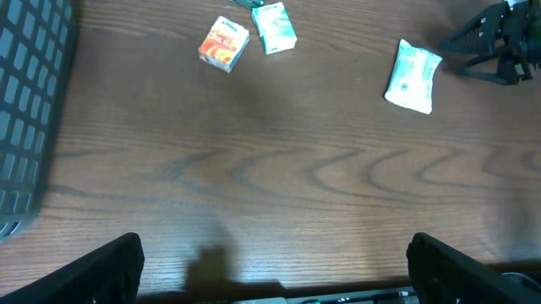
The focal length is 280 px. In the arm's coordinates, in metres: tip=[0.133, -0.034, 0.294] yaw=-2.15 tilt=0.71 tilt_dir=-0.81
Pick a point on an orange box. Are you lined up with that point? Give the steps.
Orange box: at (222, 46)
Where the gripper would land if lowered straight down: (229, 225)
Offset right in the picture ≈ -0.022 m
Offset up in the picture ≈ 0.263 m
Picture right, in the arm's axes = (cos(yaw), sin(yaw)) = (cos(-2.15), sin(-2.15)) = (-0.547, -0.837)
Picture up, in the arm's axes = (-sin(yaw), cos(yaw)) = (0.837, -0.547)
Move = offset right * picture right + offset up * picture up = -0.022 * (-0.547, -0.837) + 0.263 * (0.837, -0.547) = (0.232, -0.125) m
Goal = tip + move = (0.133, -0.034) + (0.232, -0.125) = (0.365, -0.159) m
Length of the move = sqrt(0.232^2 + (-0.125)^2) = 0.264 m
Lined up (within 0.02 m)? 0.264 >= 0.02, so no
